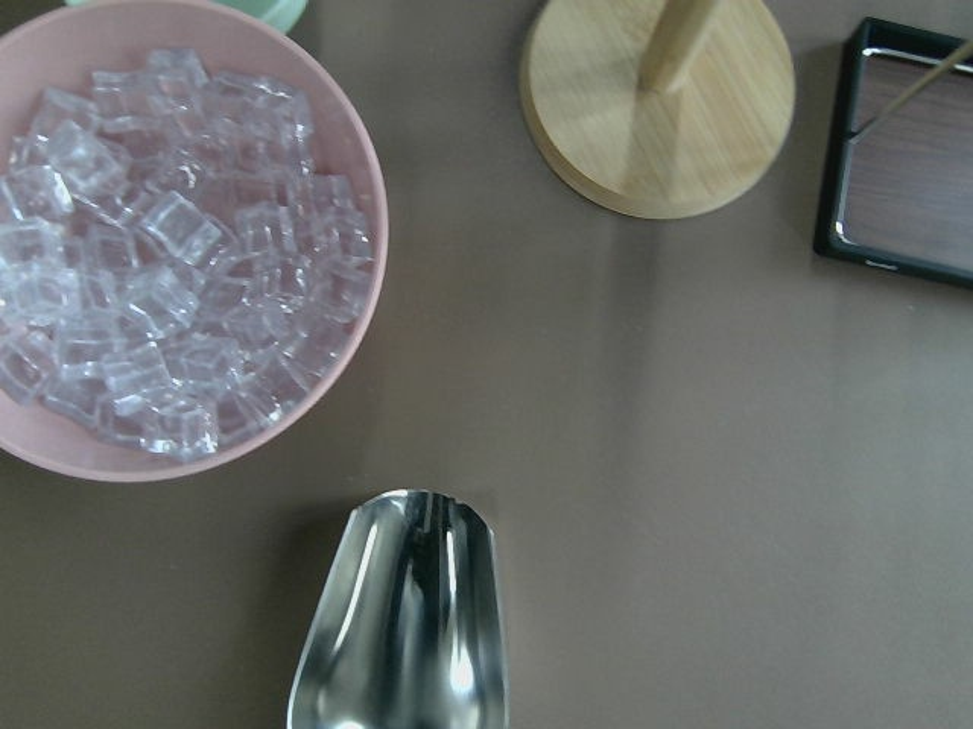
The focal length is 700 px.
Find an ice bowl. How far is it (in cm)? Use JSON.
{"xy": [66, 44], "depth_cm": 32.0}
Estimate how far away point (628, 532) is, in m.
0.377
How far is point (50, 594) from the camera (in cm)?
36.4
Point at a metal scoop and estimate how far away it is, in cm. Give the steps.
Pixel: (403, 649)
Opposite edges: (316, 609), (499, 609)
Apparent size = 499 − 316 = 183 px
Physical size ≈ 8.9 cm
Depth = focal length × physical size / apparent size = 700 × 8.9 / 183 = 34.0 cm
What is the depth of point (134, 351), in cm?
33.5
